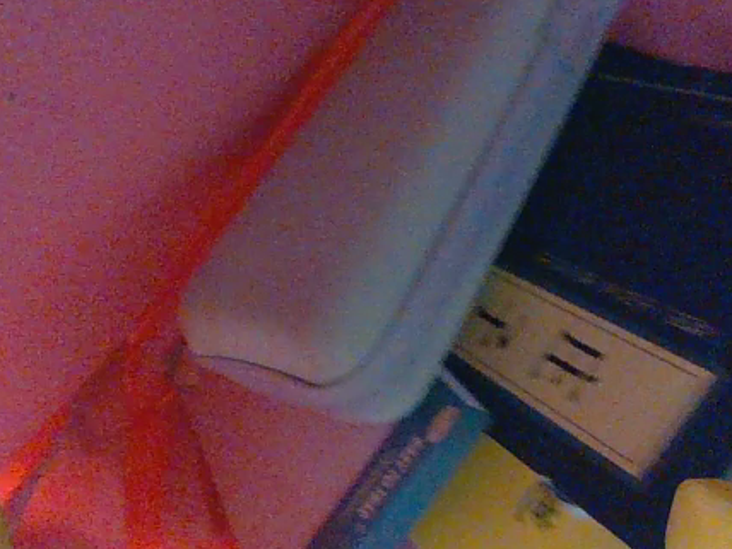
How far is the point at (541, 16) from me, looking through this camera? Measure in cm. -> 19 cm
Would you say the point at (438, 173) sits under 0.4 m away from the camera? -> yes
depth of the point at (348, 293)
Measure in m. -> 0.18 m
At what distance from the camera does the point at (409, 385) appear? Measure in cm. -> 18 cm
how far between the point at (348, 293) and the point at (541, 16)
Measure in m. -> 0.10 m
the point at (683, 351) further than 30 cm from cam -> no
